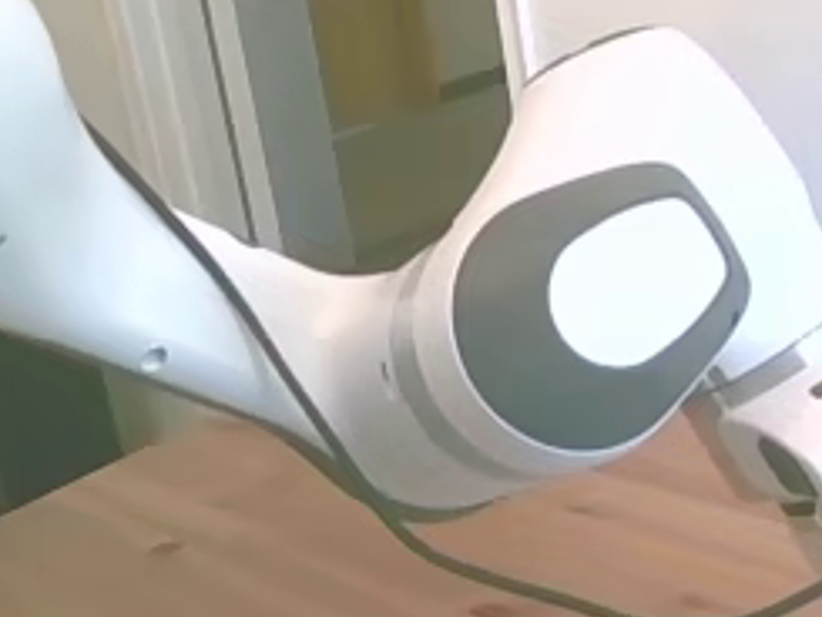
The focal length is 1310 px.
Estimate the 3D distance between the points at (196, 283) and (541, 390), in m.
0.147
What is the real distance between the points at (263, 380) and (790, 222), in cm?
20.0
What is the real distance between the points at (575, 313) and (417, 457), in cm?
9.2
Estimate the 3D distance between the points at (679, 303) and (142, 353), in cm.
18.9
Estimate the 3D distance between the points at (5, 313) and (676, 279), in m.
0.213
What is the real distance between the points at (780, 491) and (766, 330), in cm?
5.7
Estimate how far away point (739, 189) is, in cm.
46.6
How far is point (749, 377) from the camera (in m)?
0.465
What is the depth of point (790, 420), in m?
0.445
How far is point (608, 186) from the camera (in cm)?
42.9
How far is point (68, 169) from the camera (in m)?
0.414
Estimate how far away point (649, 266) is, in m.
0.420
